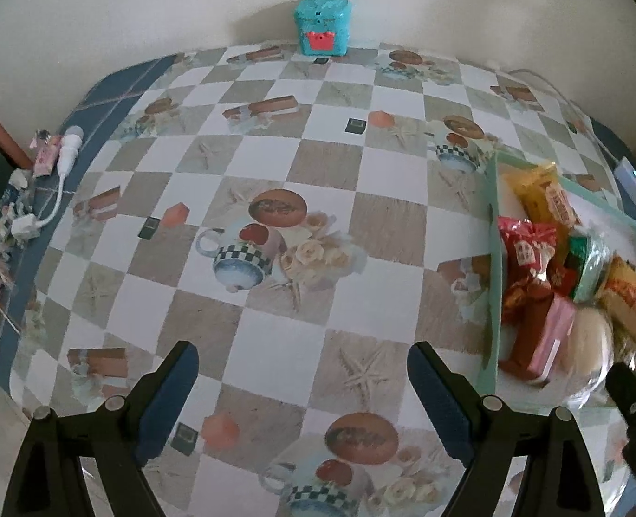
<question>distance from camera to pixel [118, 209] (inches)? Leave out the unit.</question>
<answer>10.6</answer>
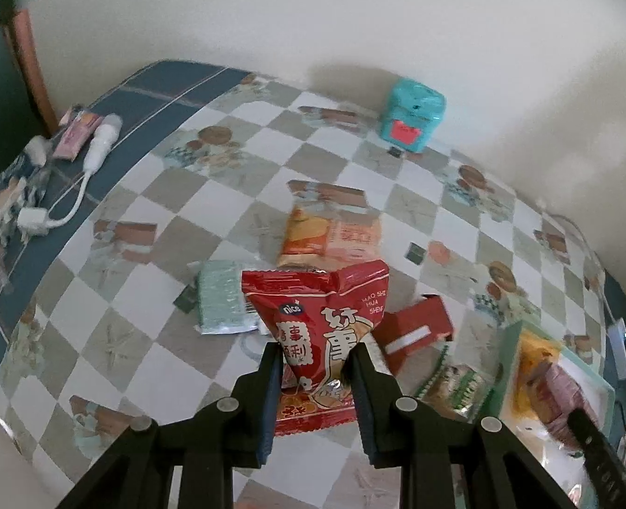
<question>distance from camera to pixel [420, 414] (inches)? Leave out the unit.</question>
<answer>2.6</answer>
